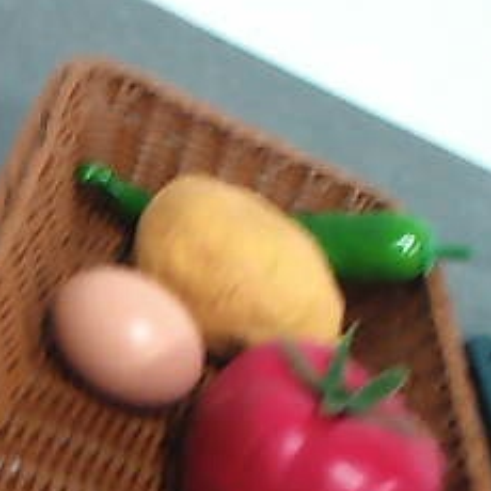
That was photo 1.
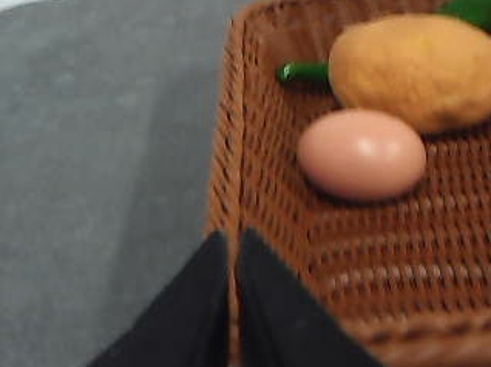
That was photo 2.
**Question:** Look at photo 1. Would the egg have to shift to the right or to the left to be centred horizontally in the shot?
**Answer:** Right

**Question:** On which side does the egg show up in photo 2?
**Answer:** Right

